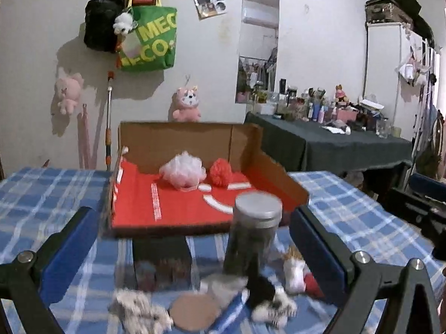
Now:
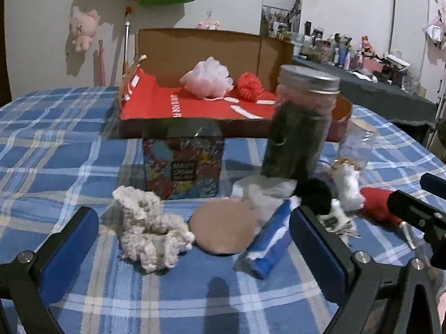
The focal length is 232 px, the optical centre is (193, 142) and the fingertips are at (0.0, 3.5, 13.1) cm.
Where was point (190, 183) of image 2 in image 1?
[168, 283]
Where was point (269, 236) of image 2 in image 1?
[225, 319]
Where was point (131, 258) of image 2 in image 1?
out of view
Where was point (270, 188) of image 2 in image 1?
[228, 283]
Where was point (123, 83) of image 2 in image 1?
[110, 177]
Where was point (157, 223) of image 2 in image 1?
[147, 313]
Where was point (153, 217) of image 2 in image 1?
[144, 311]
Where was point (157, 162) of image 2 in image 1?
[144, 271]
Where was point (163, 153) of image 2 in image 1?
[148, 267]
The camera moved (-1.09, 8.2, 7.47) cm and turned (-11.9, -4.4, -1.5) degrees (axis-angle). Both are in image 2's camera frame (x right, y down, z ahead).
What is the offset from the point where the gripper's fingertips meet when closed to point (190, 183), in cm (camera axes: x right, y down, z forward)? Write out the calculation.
Same point in image 1: (168, 283)
Lens distortion: too large to triangulate
Estimated depth ≈ 20.6 cm
Right of the camera = (x − centre x) × depth / focal length = (190 − 193) × 20.6 / 232 = -0.3 cm
Down from the camera = (y − centre y) × depth / focal length = (183 − 142) × 20.6 / 232 = 3.6 cm
Offset = (right, down, depth) − fingertips = (-0.3, 3.6, 20.6) − (0.0, 3.5, 13.1) = (-0.3, 0.1, 7.5) cm
Would closing now pinch that exact spot? no
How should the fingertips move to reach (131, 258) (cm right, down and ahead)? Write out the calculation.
Same point in image 1: out of view, so can't triangulate
Estimated depth ≈ 14.2 cm
Right of the camera ≈ -4.3 cm
Down from the camera ≈ 8.1 cm
Offset = (right, down, depth) − fingertips = (-4.3, 8.1, 14.2) − (0.0, 3.5, 13.1) = (-4.3, 4.6, 1.1) cm
Would closing now pinch that exact spot? no
